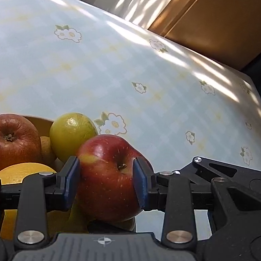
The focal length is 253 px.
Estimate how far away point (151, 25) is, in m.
0.622
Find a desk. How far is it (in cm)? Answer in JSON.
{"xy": [9, 60], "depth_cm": 29.9}
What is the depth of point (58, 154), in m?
0.219
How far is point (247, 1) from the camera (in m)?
0.489
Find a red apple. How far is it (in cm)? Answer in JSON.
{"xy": [106, 185], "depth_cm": 14.9}
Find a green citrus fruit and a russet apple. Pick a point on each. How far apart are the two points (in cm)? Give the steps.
Green citrus fruit: at (73, 134), depth ≈ 21.5 cm
Russet apple: at (7, 144), depth ≈ 17.9 cm
Offset in the image plane ≈ 4.7 cm
Depth offset = 21.5 - 17.9 = 3.6 cm
Total distance = √(offset in the image plane² + depth offset²) = √(4.7² + 3.6²) = 5.9 cm
